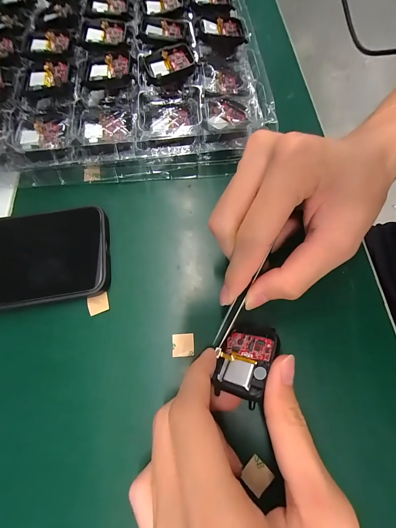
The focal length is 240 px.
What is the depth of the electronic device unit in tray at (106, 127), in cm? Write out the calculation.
Edge pixels: (80, 127), (133, 127)
Real span ≈ 4.6 cm
Apparent span = 133 - 80 = 53 px
Depth = focal length × real span / apparent span = 240 × 4.6 / 53 = 20.8 cm
